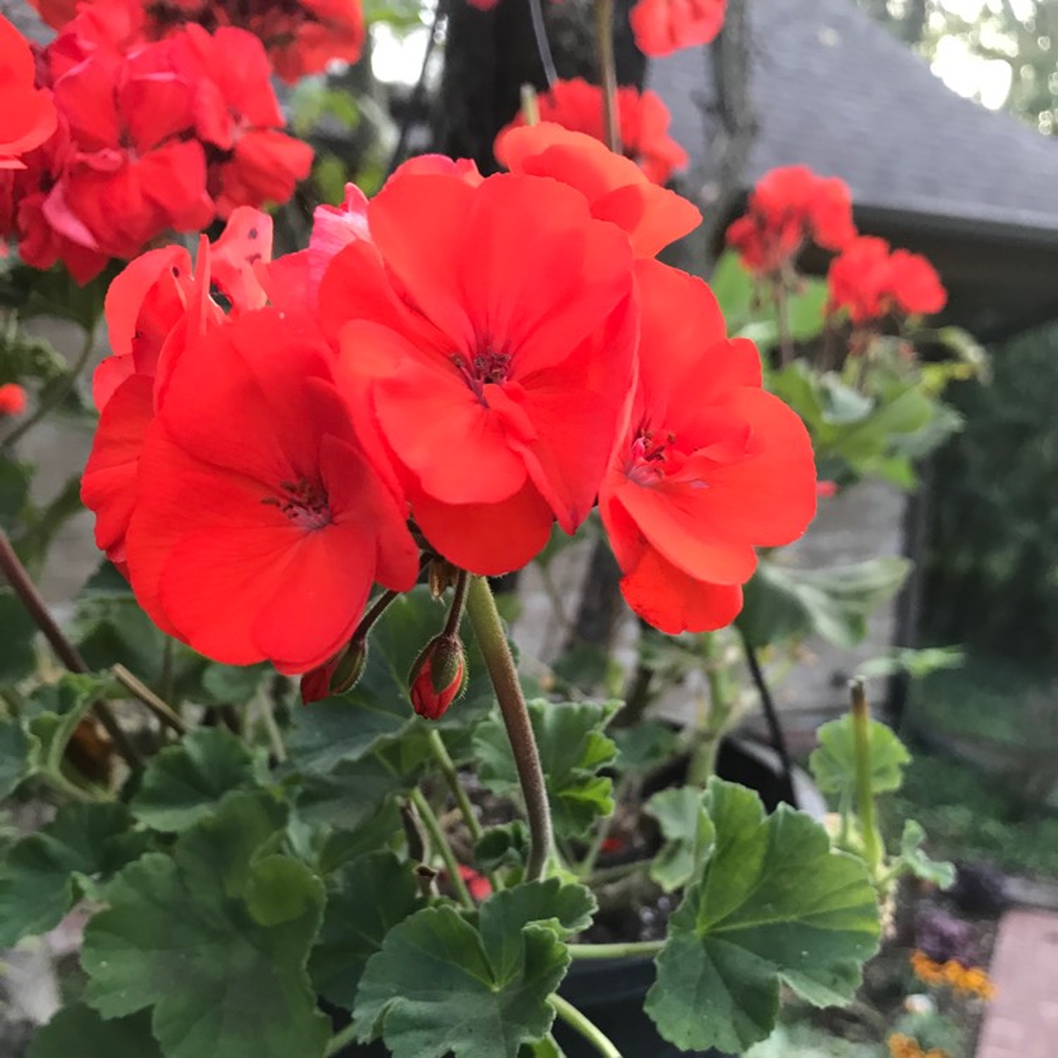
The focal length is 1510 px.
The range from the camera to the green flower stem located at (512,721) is 0.24 m.
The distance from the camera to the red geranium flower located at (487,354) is 0.21 m.
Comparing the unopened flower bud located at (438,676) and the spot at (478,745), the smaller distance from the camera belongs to the unopened flower bud located at (438,676).
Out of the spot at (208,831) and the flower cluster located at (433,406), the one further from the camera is the spot at (208,831).
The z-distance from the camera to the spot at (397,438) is 0.19 m.
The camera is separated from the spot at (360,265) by 0.20 m.
